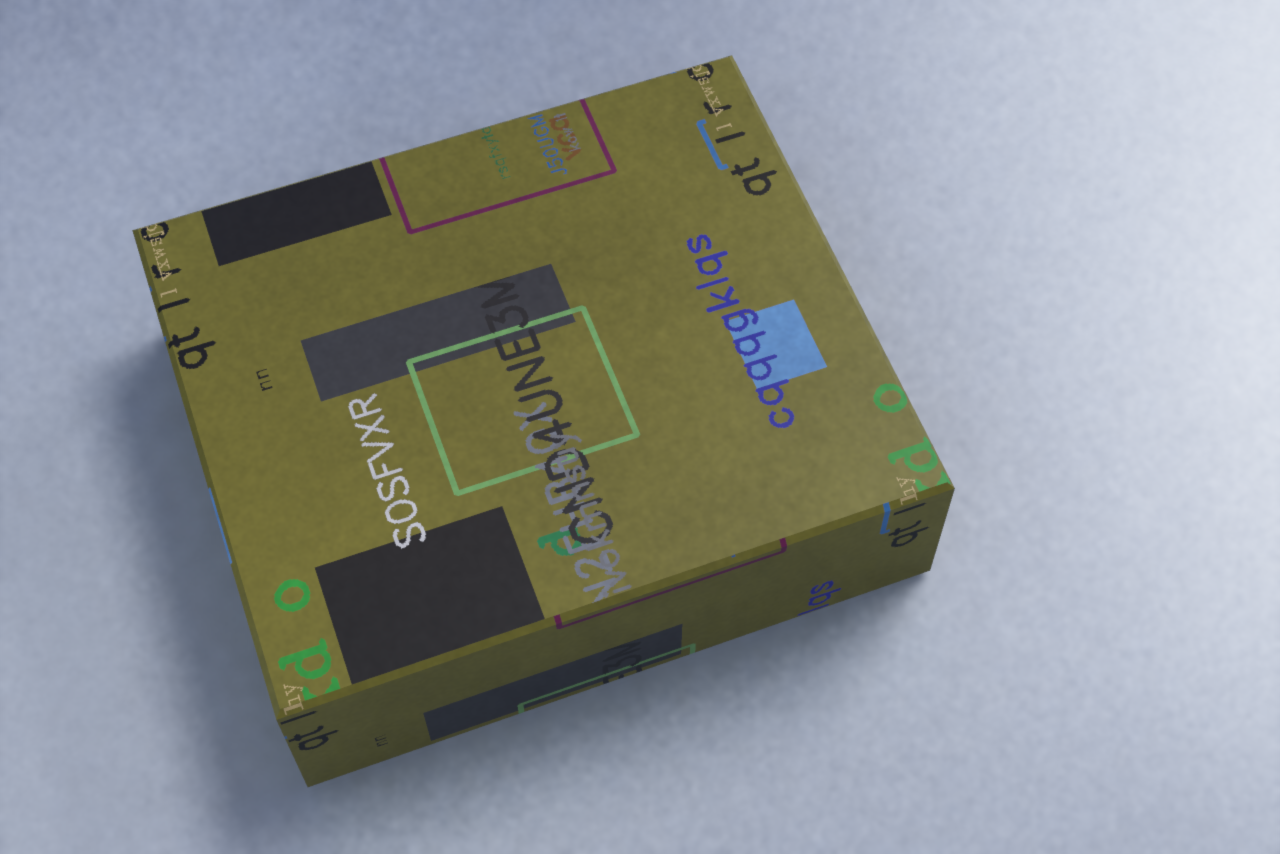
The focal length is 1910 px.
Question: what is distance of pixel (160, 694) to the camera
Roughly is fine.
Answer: 25 cm

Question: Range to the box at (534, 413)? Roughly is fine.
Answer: 24 cm

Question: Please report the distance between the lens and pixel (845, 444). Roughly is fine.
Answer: 24 cm

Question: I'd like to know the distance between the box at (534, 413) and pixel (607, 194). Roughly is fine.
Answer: 4 cm

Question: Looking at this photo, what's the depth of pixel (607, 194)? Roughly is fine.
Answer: 26 cm

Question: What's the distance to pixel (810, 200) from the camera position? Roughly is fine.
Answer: 29 cm

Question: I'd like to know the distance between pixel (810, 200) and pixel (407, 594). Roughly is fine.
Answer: 10 cm

